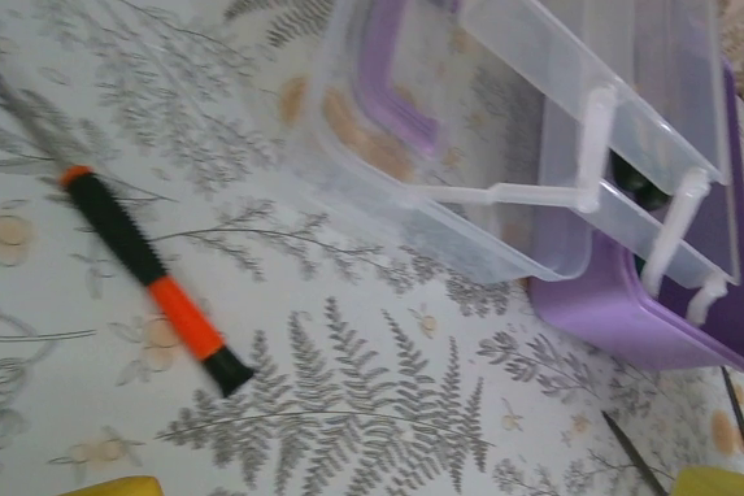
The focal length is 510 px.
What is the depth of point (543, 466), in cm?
28.8
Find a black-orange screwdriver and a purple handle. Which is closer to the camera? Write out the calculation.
Black-orange screwdriver: at (94, 200), depth ≈ 17.2 cm
Purple handle: at (384, 107), depth ≈ 26.4 cm
Depths: 17.2 < 26.4
Closer: black-orange screwdriver
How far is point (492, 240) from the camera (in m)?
0.218
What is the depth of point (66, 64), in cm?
18.5
